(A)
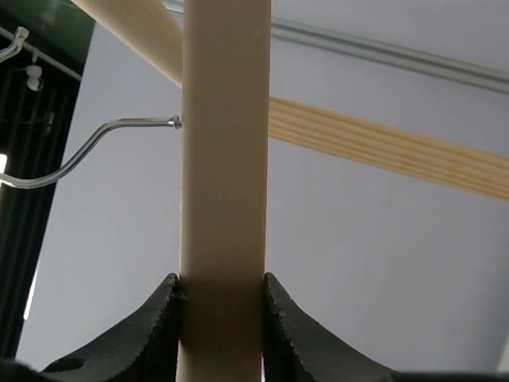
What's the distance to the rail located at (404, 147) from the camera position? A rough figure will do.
48 centimetres
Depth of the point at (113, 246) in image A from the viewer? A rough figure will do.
86 centimetres
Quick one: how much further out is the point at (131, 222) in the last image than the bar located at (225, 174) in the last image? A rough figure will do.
72 centimetres
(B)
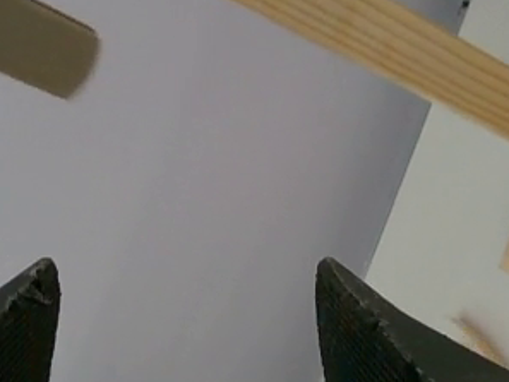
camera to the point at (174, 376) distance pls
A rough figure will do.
82 centimetres
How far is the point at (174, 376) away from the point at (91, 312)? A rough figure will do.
13 centimetres
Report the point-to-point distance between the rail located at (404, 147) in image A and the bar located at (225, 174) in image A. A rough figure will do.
39 centimetres
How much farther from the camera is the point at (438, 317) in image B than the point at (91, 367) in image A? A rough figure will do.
61 centimetres
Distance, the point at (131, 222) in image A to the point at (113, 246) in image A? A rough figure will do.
6 centimetres
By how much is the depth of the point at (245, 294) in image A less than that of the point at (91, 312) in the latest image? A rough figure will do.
64 centimetres
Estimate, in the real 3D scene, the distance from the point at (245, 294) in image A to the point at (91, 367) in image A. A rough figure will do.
7 centimetres
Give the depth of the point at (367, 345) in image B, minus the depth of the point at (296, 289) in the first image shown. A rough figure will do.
-73 centimetres
